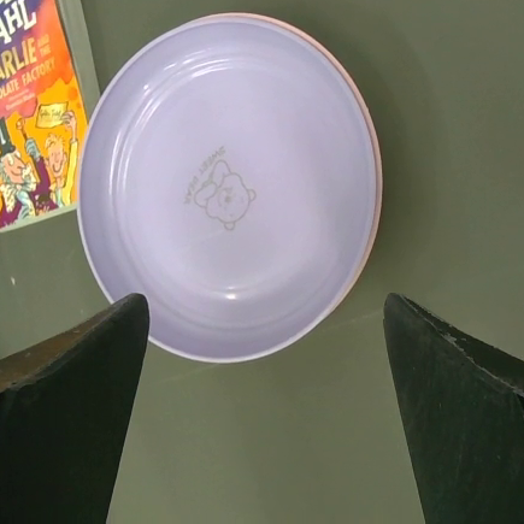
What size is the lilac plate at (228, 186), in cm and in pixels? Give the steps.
Physical size ≈ 19.7 cm
Edge pixels: (230, 15), (230, 361)
Size in pixels = 361 - 15 = 346 px
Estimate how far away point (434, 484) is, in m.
0.104
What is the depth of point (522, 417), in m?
0.068
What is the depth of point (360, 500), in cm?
29.5
